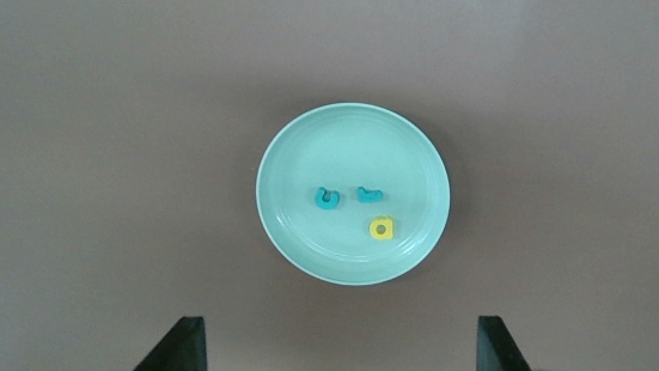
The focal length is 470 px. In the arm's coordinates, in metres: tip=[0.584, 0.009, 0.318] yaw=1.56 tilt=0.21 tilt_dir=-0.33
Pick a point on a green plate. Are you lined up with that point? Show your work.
Green plate: at (284, 206)
Where the gripper would land: (383, 122)
Error right in the image ≈ -0.105 m
Error up in the image ≈ -0.090 m
Image right, in the arm's axes = (cos(yaw), sin(yaw)) = (cos(1.56), sin(1.56)) = (0.011, 1.000)
Image up, in the arm's axes = (-sin(yaw), cos(yaw)) = (-1.000, 0.011)
Move = error right × image right + error up × image up = -0.105 × (0.011, 1.000) + (-0.090) × (-1.000, 0.011) = (0.089, -0.106) m
Goal = tip + move = (0.584, 0.009) + (0.089, -0.106) = (0.673, -0.097) m
Distance to move = √(0.089² + (-0.106)²) = 0.138 m
Lined up (within 0.02 m)? 0.138 ≥ 0.02, so no
